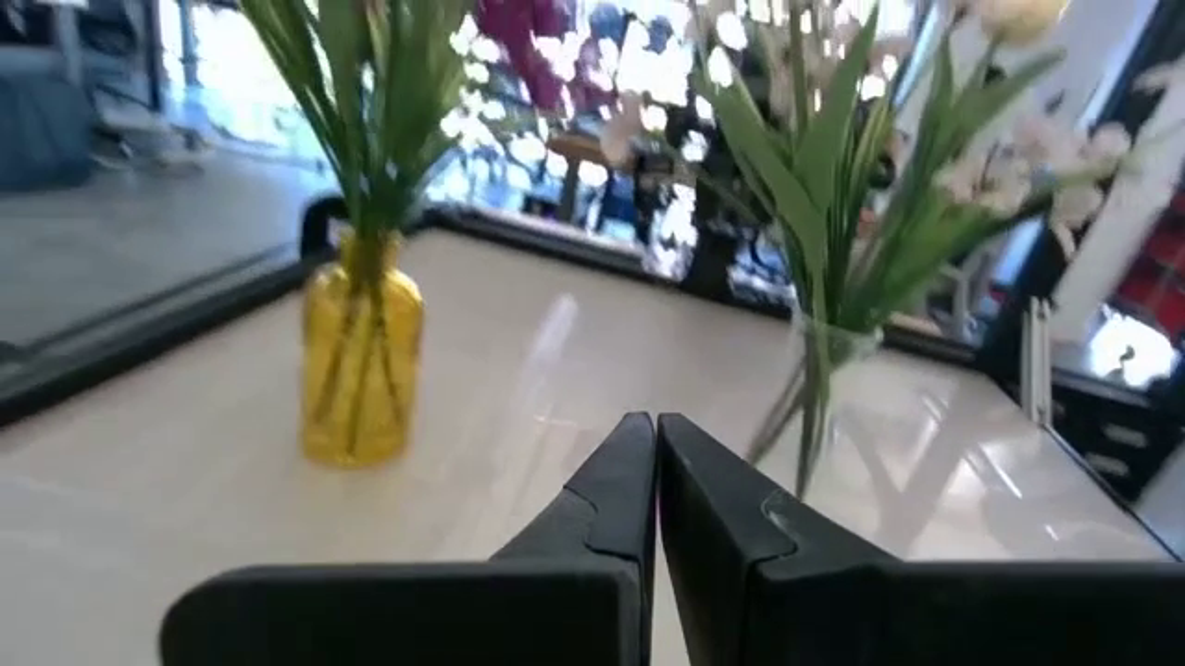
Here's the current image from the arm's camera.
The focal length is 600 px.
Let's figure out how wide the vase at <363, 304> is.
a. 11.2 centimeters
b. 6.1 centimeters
b
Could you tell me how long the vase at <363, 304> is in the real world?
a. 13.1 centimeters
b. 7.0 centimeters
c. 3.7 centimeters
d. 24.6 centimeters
a
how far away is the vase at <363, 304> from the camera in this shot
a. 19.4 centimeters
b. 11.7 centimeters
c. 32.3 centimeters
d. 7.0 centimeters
c
